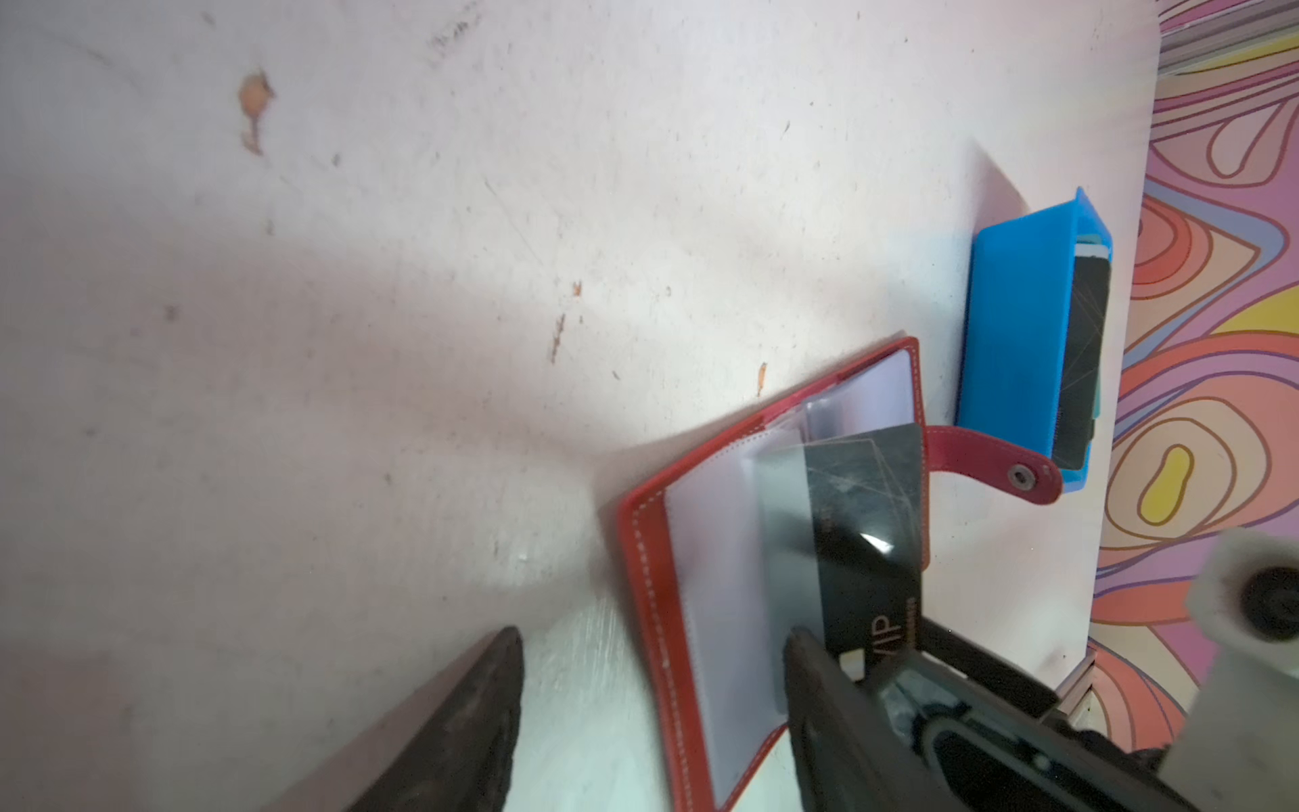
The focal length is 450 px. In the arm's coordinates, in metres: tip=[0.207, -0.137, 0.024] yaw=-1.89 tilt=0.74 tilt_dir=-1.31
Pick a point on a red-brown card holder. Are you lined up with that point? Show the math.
Red-brown card holder: pixel (650, 562)
Where the gripper would land if it went straight down: (599, 618)
Gap right in the image ≈ 0.011 m
Gap up in the image ≈ 0.012 m
Image right, in the arm's axes = (cos(yaw), sin(yaw)) = (cos(-1.89), sin(-1.89)) = (-0.314, -0.949)
Image up, in the arm's axes = (-sin(yaw), cos(yaw)) = (0.949, -0.314)
Move = gap right · image right + gap up · image up = 0.011 · (-0.314, -0.949) + 0.012 · (0.949, -0.314) = (0.008, -0.014) m
New position = tip + move = (0.207, -0.137) + (0.008, -0.014) = (0.215, -0.151) m
Distance to move = √(0.008² + (-0.014)²) = 0.016 m
Lined up (within 0.02 m)? 0.016 < 0.02, so yes
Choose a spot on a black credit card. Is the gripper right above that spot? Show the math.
Black credit card: pixel (864, 506)
Where the gripper would land if it went straight down: (599, 618)
Gap right in the image ≈ 0.071 m
Gap up in the image ≈ 0.019 m
Image right, in the arm's axes = (cos(yaw), sin(yaw)) = (cos(-1.89), sin(-1.89)) = (-0.314, -0.949)
Image up, in the arm's axes = (-sin(yaw), cos(yaw)) = (0.949, -0.314)
Move = gap right · image right + gap up · image up = 0.071 · (-0.314, -0.949) + 0.019 · (0.949, -0.314) = (-0.004, -0.073) m
New position = tip + move = (0.207, -0.137) + (-0.004, -0.073) = (0.203, -0.210) m
Distance to move = √((-0.004)² + (-0.073)²) = 0.073 m
Lined up (within 0.02 m)? 0.073 ≥ 0.02, so no
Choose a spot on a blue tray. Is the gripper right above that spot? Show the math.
Blue tray: pixel (1012, 317)
Where the gripper would land if it went straight down: (599, 618)
Gap right in the image ≈ 0.215 m
Gap up in the image ≈ 0.075 m
Image right, in the arm's axes = (cos(yaw), sin(yaw)) = (cos(-1.89), sin(-1.89)) = (-0.314, -0.949)
Image up, in the arm's axes = (-sin(yaw), cos(yaw)) = (0.949, -0.314)
Move = gap right · image right + gap up · image up = 0.215 · (-0.314, -0.949) + 0.075 · (0.949, -0.314) = (0.004, -0.228) m
New position = tip + move = (0.207, -0.137) + (0.004, -0.228) = (0.211, -0.365) m
Distance to move = √(0.004² + (-0.228)²) = 0.228 m
Lined up (within 0.02 m)? 0.228 ≥ 0.02, so no
